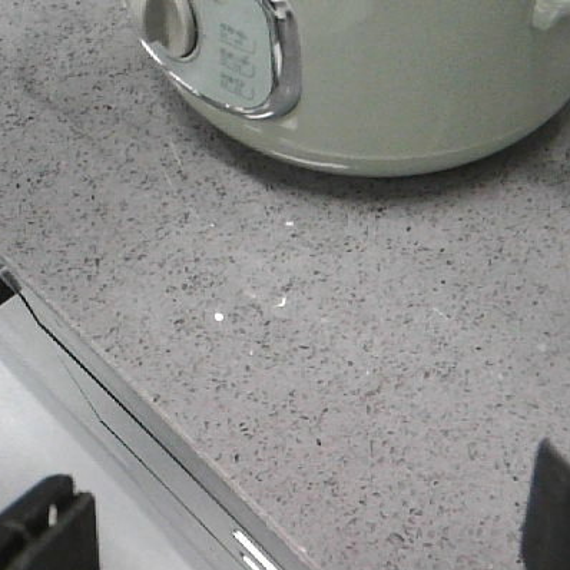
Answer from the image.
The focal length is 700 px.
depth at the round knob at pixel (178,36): 29.7 centimetres.
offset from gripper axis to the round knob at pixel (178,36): 5.3 centimetres left, then 8.1 centimetres up.
